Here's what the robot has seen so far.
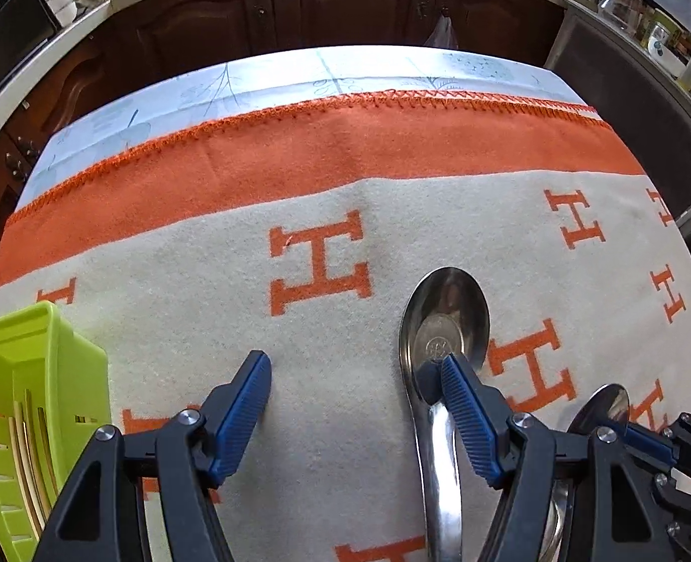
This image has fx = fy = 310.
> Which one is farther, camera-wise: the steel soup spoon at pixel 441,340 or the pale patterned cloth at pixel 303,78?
The pale patterned cloth is further.
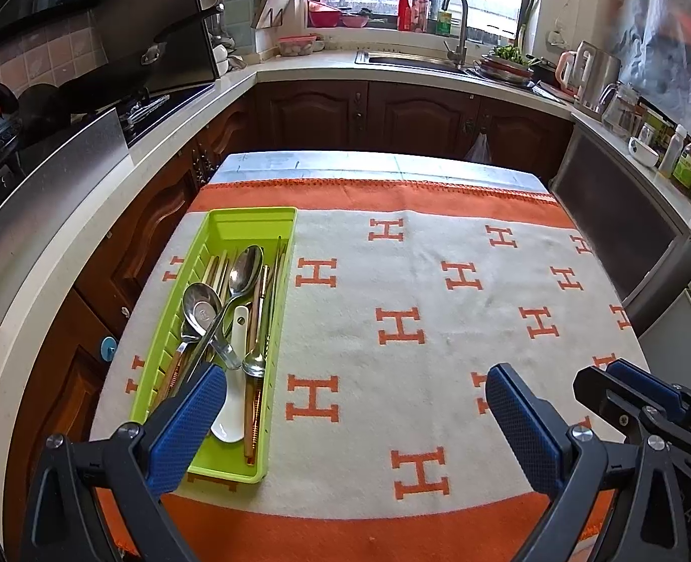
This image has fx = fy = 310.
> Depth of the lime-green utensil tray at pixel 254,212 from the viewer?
I'd say 368 millimetres.
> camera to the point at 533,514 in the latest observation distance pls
Roughly 175 millimetres from the viewpoint.
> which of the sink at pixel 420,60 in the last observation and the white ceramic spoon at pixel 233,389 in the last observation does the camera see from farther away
the sink
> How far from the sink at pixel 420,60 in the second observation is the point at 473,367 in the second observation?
It comes to 1285 millimetres.
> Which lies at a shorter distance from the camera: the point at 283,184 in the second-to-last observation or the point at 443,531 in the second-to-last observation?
That's the point at 443,531 in the second-to-last observation.
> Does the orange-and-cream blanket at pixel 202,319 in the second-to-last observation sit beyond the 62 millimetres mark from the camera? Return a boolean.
true
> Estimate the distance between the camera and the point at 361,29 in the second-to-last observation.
Roughly 531 millimetres.
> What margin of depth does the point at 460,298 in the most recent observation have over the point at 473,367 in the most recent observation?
Something like 58 millimetres.
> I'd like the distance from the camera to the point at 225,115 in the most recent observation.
The point at 225,115 in the most recent observation sits about 670 millimetres away.
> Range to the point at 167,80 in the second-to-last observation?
Depth: 233 millimetres.
